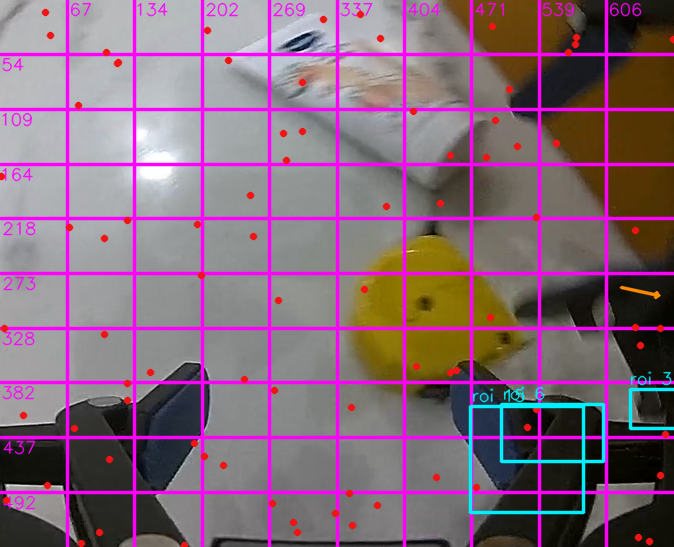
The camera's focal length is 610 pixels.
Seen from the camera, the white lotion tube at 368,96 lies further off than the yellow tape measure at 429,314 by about 0.046 m.
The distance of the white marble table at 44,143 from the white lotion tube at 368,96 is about 0.138 m.
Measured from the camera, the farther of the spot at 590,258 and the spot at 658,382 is the spot at 590,258.
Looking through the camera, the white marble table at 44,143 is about 0.232 m away.
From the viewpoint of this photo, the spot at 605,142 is 0.240 m away.
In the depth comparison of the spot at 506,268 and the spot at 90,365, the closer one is the spot at 90,365.
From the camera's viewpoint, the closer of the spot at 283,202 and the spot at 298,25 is the spot at 283,202.
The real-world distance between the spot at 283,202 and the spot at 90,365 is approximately 0.096 m.
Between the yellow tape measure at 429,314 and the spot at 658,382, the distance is 0.090 m.
